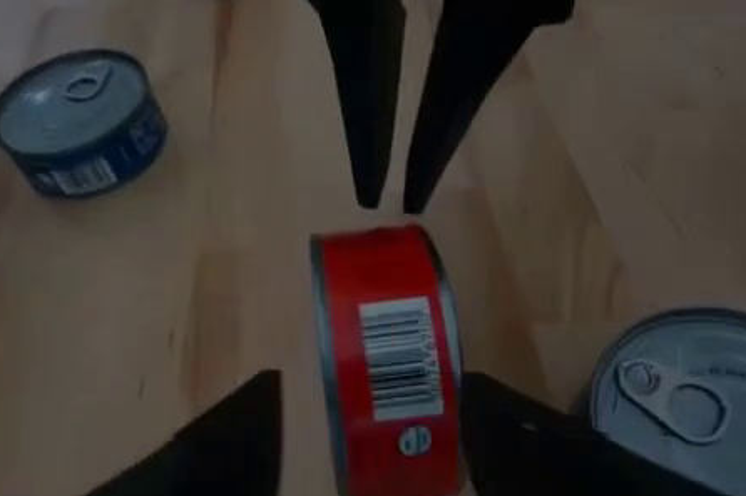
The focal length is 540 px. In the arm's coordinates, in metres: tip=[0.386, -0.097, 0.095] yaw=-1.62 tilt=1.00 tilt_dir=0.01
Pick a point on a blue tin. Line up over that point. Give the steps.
Blue tin: at (77, 119)
Going straight down, the gripper lands at: (380, 452)
Gap right in the image ≈ -0.145 m
Gap up in the image ≈ 0.190 m
Image right, in the arm's axes = (cos(yaw), sin(yaw)) = (cos(-1.62), sin(-1.62)) = (-0.049, -0.999)
Image up, in the arm's axes = (-sin(yaw), cos(yaw)) = (0.999, -0.049)
Move = gap right * image right + gap up * image up = -0.145 * (-0.049, -0.999) + 0.190 * (0.999, -0.049) = (0.197, 0.136) m
Goal = tip + move = (0.386, -0.097) + (0.197, 0.136) = (0.583, 0.039) m
Distance to move = sqrt(0.197^2 + 0.136^2) = 0.239 m
Lined up to begin with (within 0.02 m)? 0.239 >= 0.02, so no
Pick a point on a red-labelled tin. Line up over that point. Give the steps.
Red-labelled tin: at (382, 291)
Going straight down, the gripper lands at: (380, 452)
Gap right in the image ≈ 0.002 m
Gap up in the image ≈ 0.033 m
Image right, in the arm's axes = (cos(yaw), sin(yaw)) = (cos(-1.62), sin(-1.62)) = (-0.049, -0.999)
Image up, in the arm's axes = (-sin(yaw), cos(yaw)) = (0.999, -0.049)
Move = gap right * image right + gap up * image up = 0.002 * (-0.049, -0.999) + 0.033 * (0.999, -0.049) = (0.033, -0.004) m
Goal = tip + move = (0.386, -0.097) + (0.033, -0.004) = (0.419, -0.101) m
Distance to move = sqrt(0.033^2 + (-0.004)^2) = 0.033 m
Lined up to begin with (within 0.02 m)? 0.033 >= 0.02, so no
